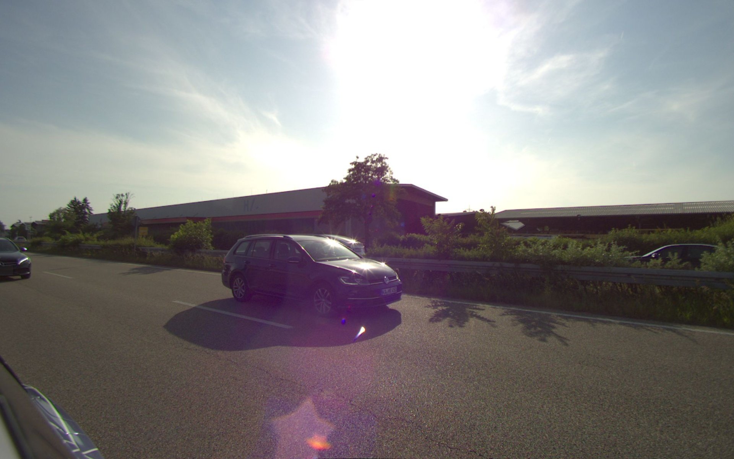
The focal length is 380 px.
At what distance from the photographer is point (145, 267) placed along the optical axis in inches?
717

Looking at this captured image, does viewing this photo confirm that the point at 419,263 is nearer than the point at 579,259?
No

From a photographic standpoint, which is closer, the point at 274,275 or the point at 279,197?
the point at 274,275

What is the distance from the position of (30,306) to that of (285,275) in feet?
18.7

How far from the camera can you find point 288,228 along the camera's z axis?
62.1 m

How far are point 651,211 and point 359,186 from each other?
4278cm

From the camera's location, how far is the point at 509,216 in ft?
213

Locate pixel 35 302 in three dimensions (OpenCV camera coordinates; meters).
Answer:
(-7.48, 1.67, 8.76)

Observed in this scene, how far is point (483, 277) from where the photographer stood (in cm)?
955

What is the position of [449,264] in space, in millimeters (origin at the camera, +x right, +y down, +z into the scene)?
(2348, 922, 10126)

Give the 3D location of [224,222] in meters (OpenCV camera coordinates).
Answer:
(-26.83, -1.07, 74.64)

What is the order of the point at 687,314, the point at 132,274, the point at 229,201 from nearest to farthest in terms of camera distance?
the point at 687,314 → the point at 132,274 → the point at 229,201

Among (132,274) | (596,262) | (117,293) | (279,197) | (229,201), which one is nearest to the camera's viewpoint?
(596,262)

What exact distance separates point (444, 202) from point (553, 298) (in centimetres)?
6514

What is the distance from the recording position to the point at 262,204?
66.5m

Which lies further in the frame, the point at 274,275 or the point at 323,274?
the point at 323,274

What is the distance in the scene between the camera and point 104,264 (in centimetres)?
2054

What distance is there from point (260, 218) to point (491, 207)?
61.2 metres

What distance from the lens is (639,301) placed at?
7.20 metres

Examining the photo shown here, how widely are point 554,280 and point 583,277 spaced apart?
581 millimetres

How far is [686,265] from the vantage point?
7.45 metres

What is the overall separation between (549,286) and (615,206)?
66776mm

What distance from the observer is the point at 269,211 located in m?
65.0
